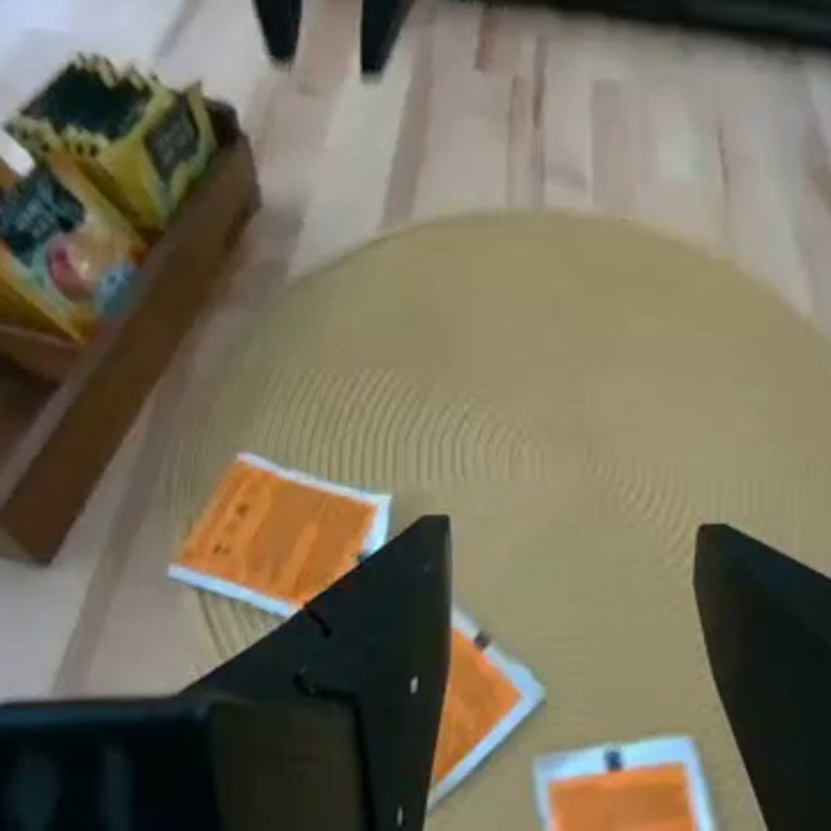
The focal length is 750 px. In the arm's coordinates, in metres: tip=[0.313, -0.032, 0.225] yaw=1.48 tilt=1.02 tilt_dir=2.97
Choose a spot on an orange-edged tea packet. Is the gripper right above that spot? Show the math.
Orange-edged tea packet: pixel (492, 693)
Where the gripper would land: (465, 829)
Offset right in the picture ≈ 0.009 m
Offset up in the picture ≈ 0.049 m
Picture right, in the arm's axes = (cos(yaw), sin(yaw)) = (cos(1.48), sin(1.48)) = (0.091, 0.996)
Picture up, in the arm's axes = (-sin(yaw), cos(yaw)) = (-0.996, 0.091)
Move = offset right * picture right + offset up * picture up = 0.009 * (0.091, 0.996) + 0.049 * (-0.996, 0.091) = (-0.048, 0.013) m
New position = tip + move = (0.313, -0.032) + (-0.048, 0.013) = (0.265, -0.019) m
Distance to move = sqrt((-0.048)^2 + 0.013^2) = 0.050 m
Lined up (within 0.02 m)? 0.050 >= 0.02, so no
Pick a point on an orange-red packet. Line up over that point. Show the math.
Orange-red packet: pixel (287, 529)
Where the gripper would land: (465, 829)
Offset right in the picture ≈ -0.085 m
Offset up in the picture ≈ 0.113 m
Picture right, in the arm's axes = (cos(yaw), sin(yaw)) = (cos(1.48), sin(1.48)) = (0.091, 0.996)
Picture up, in the arm's axes = (-sin(yaw), cos(yaw)) = (-0.996, 0.091)
Move = offset right * picture right + offset up * picture up = -0.085 * (0.091, 0.996) + 0.113 * (-0.996, 0.091) = (-0.120, -0.074) m
New position = tip + move = (0.313, -0.032) + (-0.120, -0.074) = (0.193, -0.106) m
Distance to move = sqrt((-0.120)^2 + (-0.074)^2) = 0.141 m
Lined up already (within 0.02 m)? 0.141 >= 0.02, so no
